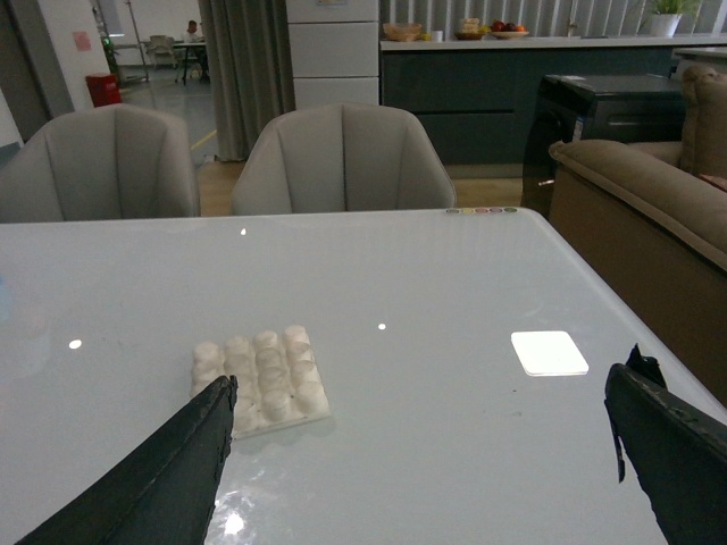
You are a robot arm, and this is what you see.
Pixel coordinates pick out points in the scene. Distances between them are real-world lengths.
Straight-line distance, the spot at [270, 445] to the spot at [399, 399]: 13.3 centimetres.
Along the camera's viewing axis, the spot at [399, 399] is 45.9 centimetres out.
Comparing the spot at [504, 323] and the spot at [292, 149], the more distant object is the spot at [292, 149].
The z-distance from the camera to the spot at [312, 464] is 39.1 centimetres.
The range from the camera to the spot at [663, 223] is 114.2 centimetres.
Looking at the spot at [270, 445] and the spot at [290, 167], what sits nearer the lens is the spot at [270, 445].
